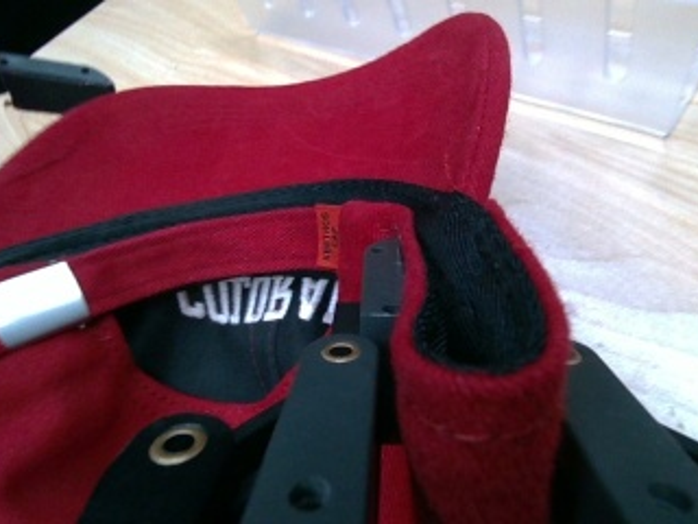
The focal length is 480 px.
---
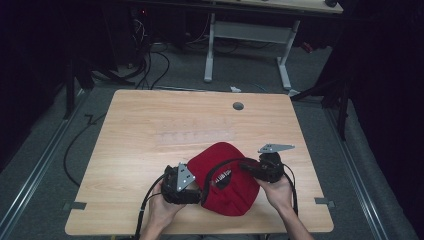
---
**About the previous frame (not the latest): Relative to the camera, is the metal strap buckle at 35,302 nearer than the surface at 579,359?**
nope

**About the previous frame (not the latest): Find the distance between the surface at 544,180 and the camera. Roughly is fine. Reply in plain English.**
Approximately 221 mm.

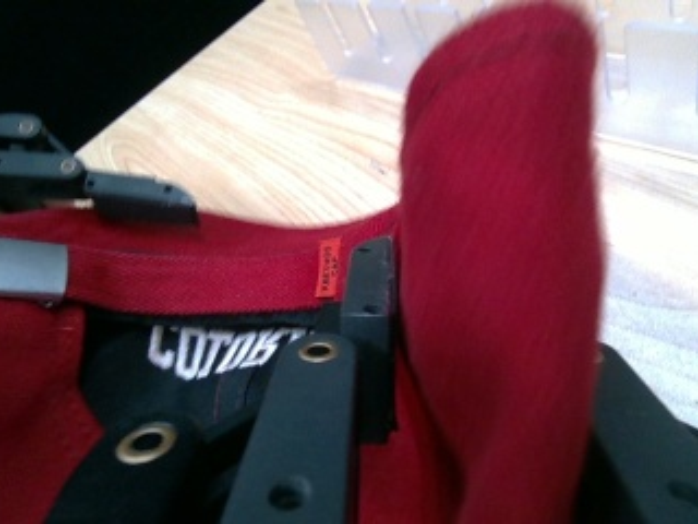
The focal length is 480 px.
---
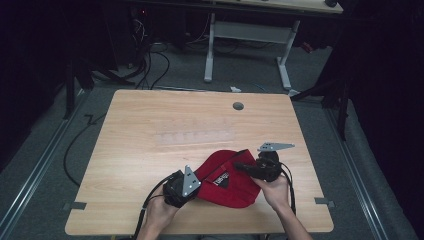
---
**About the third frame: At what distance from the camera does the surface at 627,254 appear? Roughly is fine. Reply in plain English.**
It's roughly 201 mm from the lens.

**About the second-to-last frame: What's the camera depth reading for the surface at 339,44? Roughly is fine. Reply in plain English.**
The camera is 333 mm from the surface at 339,44.

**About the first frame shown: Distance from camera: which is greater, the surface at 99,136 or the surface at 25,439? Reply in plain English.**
I'd go with the surface at 99,136.

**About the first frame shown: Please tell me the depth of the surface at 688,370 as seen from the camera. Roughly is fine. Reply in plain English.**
About 165 mm from the camera.

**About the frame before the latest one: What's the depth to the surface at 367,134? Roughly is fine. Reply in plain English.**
Around 320 mm.

